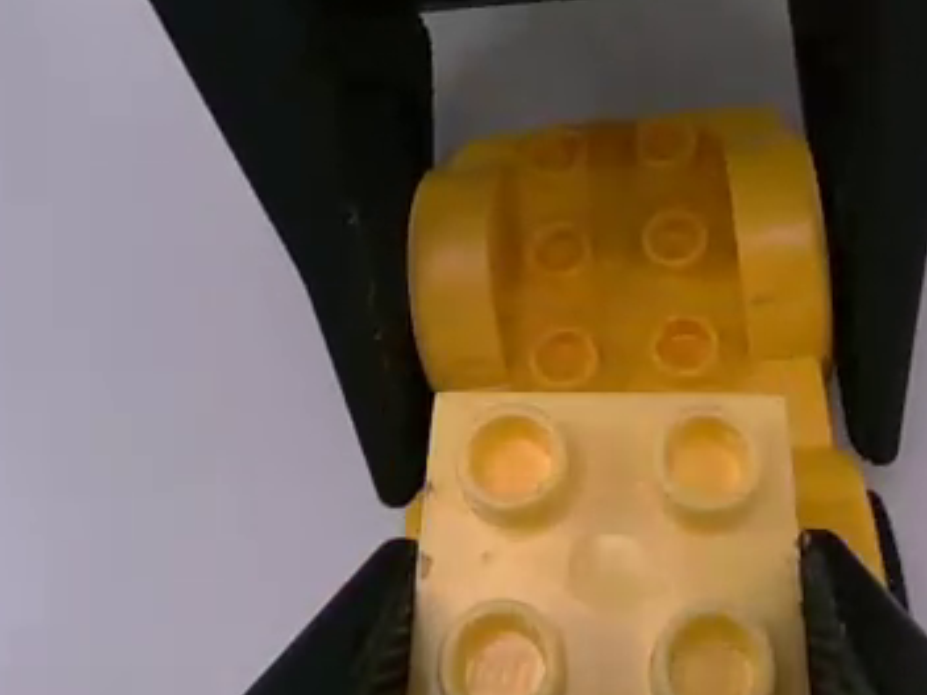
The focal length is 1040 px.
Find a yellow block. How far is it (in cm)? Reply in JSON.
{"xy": [609, 638], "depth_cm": 8.5}
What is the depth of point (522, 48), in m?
0.19
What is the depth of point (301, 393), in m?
0.16
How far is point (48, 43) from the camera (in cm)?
20.4
